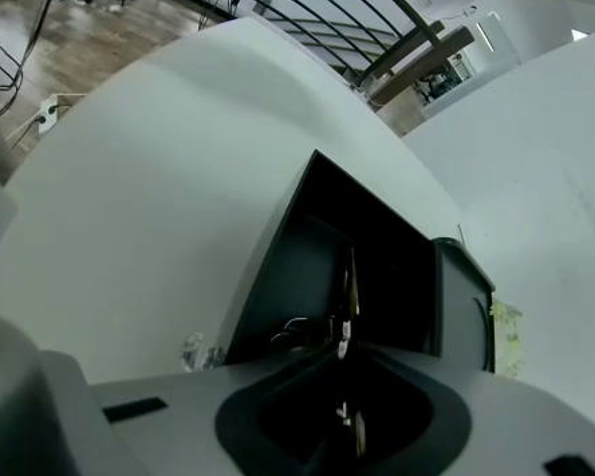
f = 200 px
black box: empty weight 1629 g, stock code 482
I need to know: is pixel x=211, y=339 nearer the camera than the container at x=307, y=262 is? Reply YES or NO. -> YES
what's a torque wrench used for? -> it's used to tighten bolts or nuts to a specific torque.
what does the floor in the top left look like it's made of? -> it looks like wood or wood-style planks.
In terms of distance from the camera, does pixel x=217, y=347 exceed pixel x=477, y=158? Reply YES or NO. -> NO
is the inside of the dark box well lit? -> no, the inside is mostly in deep shadow, so it's hard to make out much in there.
Quick one: depth of pixel x=215, y=204, in mm? -> 145
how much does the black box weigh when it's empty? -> it weighs 1629 g when empty.
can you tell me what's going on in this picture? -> it's a tilted close-up view from a gripper held over a pale surface with an open black box on it, with a railing and some cables in the background.
Checking: how far is pixel x=271, y=274 from the container at x=307, y=262, in mm? -> 30
